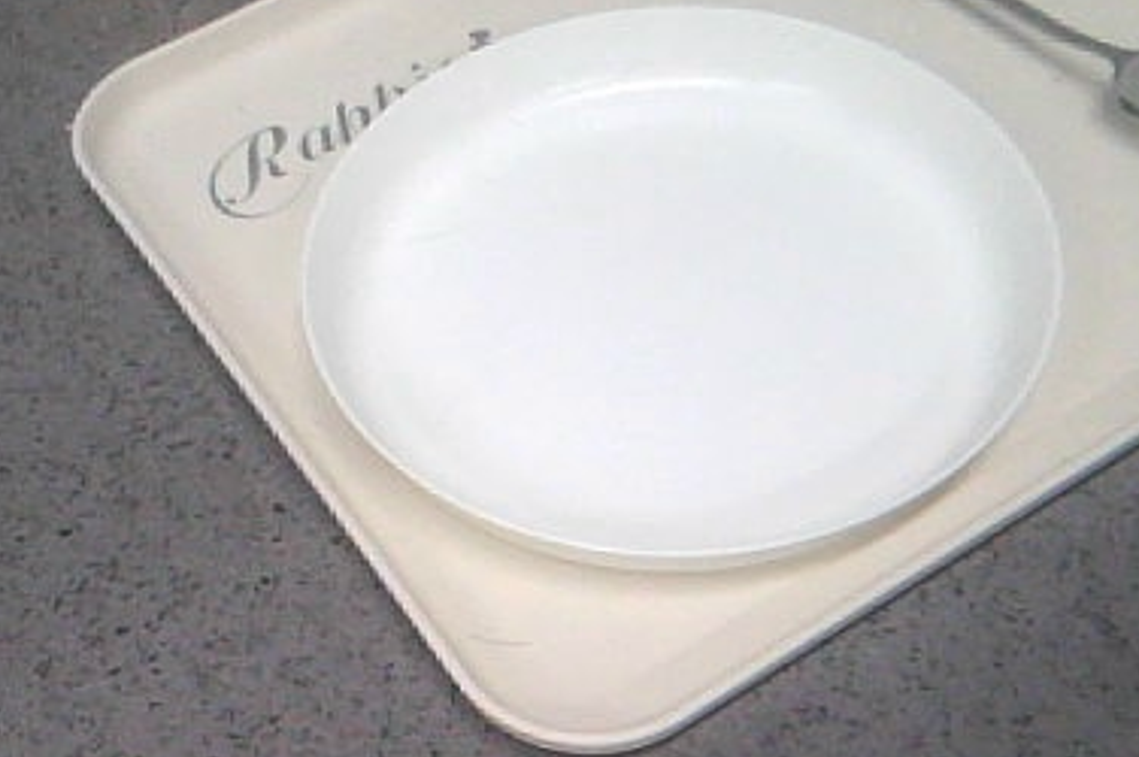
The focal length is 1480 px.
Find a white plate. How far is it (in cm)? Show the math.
Location: (677, 289)
Edge pixels: (304, 287), (1058, 287)
Apparent size = 1058 - 304 = 754 px
Actual size ~ 18.2 cm
Depth = focal length * actual size / apparent size = 1480 * 18.2 / 754 = 35.7 cm
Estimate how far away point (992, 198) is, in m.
0.377
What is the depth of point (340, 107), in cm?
43.7
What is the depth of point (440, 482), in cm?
35.0
